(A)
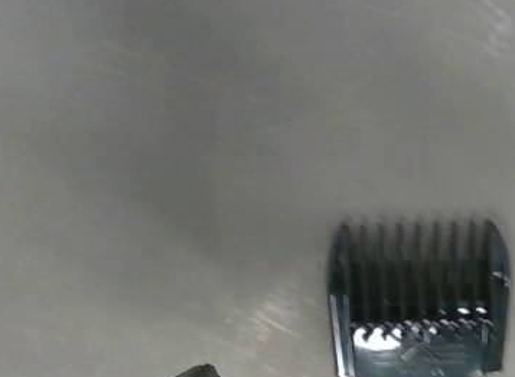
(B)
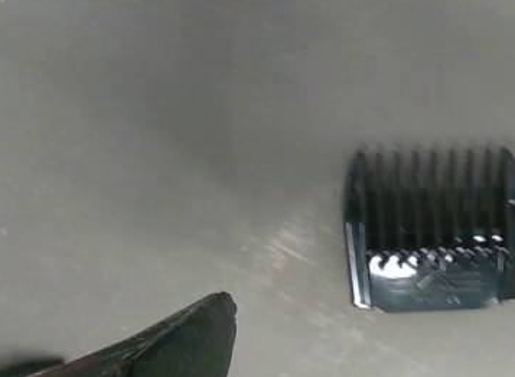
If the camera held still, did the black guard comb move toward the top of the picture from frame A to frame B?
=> yes
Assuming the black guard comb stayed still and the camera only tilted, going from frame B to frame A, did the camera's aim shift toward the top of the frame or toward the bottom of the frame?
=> toward the top of the frame
